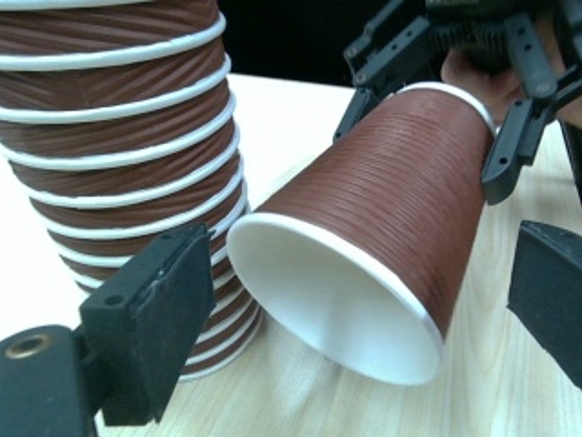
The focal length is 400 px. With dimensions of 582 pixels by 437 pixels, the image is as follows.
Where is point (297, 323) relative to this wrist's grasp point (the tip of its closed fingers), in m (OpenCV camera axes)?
(-0.017, 0.032, 0.037)

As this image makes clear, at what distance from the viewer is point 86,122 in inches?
4.87

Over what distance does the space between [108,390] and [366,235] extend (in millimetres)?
67

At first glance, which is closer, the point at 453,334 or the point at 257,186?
the point at 453,334

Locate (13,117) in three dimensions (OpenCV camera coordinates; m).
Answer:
(-0.081, -0.029, 0.122)

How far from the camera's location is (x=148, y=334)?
0.070 m

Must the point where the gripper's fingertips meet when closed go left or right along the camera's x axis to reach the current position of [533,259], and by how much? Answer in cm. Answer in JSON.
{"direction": "right", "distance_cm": 2.7}

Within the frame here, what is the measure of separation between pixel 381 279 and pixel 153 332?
55 millimetres

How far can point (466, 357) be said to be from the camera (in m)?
0.205

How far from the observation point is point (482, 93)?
200 millimetres

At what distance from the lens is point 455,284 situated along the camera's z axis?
124 millimetres

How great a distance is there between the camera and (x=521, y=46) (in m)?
0.160

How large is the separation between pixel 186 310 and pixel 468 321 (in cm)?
19.1

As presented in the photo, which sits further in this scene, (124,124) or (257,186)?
(257,186)

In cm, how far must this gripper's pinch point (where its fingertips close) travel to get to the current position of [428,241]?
2.2

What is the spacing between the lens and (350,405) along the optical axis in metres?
0.191

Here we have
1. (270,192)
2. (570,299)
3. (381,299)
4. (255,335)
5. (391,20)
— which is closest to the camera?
(570,299)

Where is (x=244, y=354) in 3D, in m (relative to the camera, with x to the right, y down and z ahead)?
(-0.025, 0.074, 0.219)

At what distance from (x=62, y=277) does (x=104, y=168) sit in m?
0.178

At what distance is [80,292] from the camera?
26.4 cm

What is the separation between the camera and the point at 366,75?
0.199 meters

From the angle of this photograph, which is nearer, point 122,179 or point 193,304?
point 193,304

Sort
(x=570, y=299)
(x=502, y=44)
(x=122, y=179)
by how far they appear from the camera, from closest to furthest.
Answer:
(x=570, y=299) < (x=122, y=179) < (x=502, y=44)

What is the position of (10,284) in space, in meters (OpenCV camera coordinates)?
(-0.183, 0.043, 0.273)

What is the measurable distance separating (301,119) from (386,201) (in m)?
0.363

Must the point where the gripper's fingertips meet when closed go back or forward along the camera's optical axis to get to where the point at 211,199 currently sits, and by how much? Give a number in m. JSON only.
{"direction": "forward", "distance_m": 0.049}

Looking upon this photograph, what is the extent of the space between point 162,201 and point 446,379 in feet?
0.532
